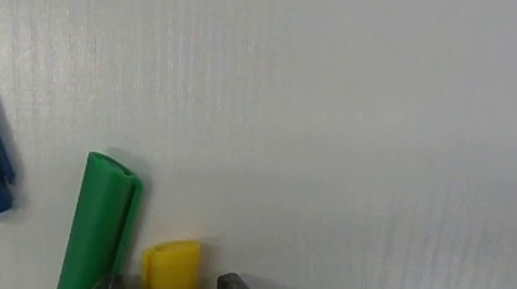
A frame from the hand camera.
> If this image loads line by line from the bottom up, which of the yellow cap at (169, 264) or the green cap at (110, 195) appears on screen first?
the yellow cap
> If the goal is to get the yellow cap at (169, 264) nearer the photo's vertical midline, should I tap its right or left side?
left
